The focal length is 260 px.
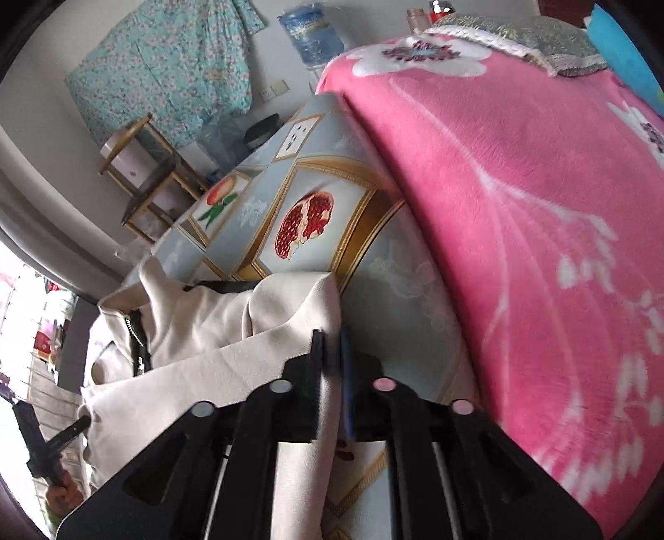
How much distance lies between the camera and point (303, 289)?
0.153 m

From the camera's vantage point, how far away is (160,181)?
0.938 meters

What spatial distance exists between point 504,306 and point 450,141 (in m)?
0.126

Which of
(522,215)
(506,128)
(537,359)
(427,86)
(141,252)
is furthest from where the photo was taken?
(141,252)

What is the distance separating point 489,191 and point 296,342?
0.490 feet

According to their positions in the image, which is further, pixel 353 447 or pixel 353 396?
pixel 353 447

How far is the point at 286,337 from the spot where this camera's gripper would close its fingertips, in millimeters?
33

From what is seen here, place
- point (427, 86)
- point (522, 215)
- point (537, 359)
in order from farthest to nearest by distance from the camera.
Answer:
point (427, 86) → point (522, 215) → point (537, 359)

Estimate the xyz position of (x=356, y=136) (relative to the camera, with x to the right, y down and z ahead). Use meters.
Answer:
(0.026, -0.133, 0.219)

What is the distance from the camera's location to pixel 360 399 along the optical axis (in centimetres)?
7.6

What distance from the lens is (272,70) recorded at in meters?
1.175

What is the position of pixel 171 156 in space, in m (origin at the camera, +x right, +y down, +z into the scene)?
(-0.847, -0.634, 1.071)

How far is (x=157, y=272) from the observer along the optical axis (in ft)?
0.705

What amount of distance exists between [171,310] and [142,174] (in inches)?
62.65

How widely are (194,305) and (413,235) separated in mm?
202

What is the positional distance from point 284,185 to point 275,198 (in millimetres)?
16

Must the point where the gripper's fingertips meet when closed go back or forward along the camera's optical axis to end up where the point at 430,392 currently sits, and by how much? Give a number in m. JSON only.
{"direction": "back", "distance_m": 0.024}

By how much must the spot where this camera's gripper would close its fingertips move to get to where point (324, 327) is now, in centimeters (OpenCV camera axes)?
(-0.4, -1.0, 0.0)

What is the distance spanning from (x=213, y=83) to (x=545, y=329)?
179.3 centimetres

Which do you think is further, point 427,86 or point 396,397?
point 427,86

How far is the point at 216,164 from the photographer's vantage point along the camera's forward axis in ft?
4.736

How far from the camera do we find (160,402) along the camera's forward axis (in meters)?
0.163

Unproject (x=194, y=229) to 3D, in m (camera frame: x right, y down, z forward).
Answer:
(-0.194, -0.067, 0.328)

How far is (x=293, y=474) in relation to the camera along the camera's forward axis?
9.9 cm

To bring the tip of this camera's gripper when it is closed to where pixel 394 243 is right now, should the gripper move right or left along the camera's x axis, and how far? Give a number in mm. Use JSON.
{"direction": "right", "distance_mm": 38}

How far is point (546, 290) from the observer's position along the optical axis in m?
0.095

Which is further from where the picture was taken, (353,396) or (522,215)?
(522,215)
